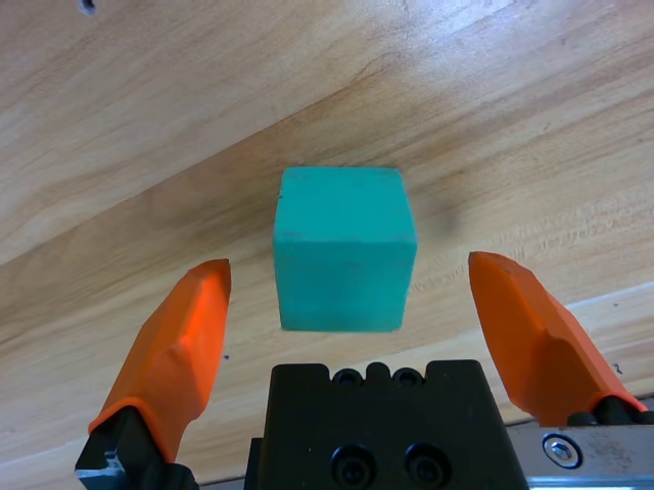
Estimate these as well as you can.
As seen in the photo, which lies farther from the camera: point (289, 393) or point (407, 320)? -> The more distant is point (407, 320).
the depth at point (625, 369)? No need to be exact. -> Maybe 23 cm.
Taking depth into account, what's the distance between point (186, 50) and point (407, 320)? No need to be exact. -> Roughly 15 cm.
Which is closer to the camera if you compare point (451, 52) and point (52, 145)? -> Point (451, 52) is the nearer one.
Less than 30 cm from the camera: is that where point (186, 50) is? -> Yes.
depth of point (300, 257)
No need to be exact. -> Roughly 11 cm from the viewpoint.
